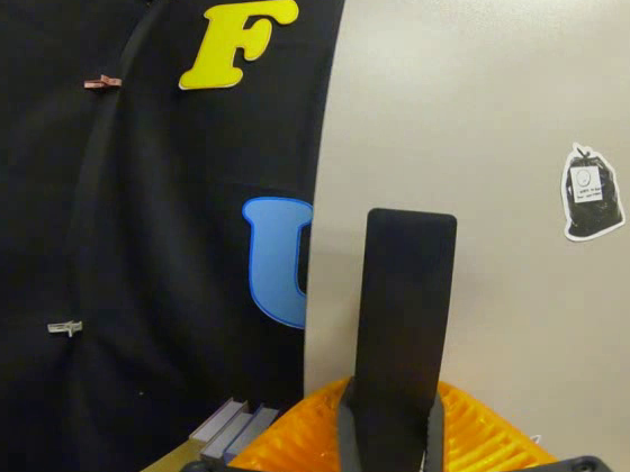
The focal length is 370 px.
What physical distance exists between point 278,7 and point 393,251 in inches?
37.58

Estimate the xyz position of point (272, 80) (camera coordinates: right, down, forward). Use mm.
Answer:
(-112, -401, 757)

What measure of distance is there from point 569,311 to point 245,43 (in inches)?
36.27

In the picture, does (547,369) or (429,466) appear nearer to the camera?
(429,466)

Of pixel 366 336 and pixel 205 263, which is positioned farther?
pixel 205 263

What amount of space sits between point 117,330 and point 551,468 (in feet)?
3.334

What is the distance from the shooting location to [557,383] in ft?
0.465

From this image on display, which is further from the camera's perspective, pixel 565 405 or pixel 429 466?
pixel 565 405

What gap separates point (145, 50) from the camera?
83.6 centimetres

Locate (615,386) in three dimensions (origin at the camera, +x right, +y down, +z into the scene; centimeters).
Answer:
(16.4, 10.4, 13.4)

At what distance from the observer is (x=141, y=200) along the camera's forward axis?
0.810 meters

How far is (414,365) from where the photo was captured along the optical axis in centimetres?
11.2

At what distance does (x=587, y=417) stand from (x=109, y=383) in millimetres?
1117

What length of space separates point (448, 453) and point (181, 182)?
0.820 m

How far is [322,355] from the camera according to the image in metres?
0.162

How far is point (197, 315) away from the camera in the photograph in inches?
31.00

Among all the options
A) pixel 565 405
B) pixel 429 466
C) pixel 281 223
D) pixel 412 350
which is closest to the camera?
pixel 429 466

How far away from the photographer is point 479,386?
148 mm

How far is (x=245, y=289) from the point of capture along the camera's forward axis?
762 millimetres

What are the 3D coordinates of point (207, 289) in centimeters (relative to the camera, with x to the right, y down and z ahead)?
(-24.5, 13.6, 78.0)

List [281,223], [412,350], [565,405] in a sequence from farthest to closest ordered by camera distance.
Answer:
[281,223] > [565,405] > [412,350]

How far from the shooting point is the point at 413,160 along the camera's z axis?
0.518 ft

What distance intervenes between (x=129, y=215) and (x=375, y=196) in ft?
2.704
